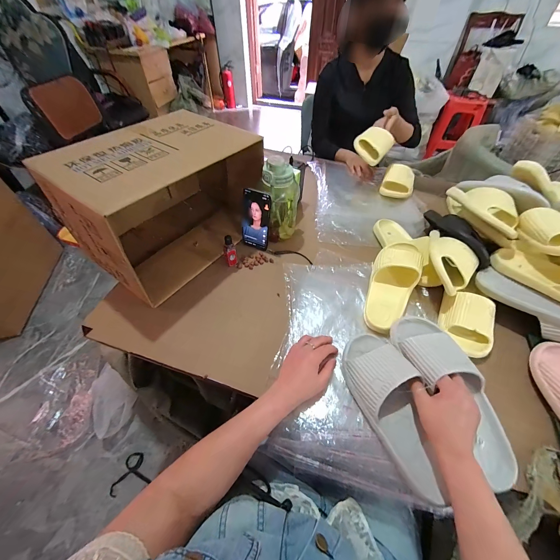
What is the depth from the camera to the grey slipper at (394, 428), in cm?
42.2
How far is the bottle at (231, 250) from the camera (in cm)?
62.0
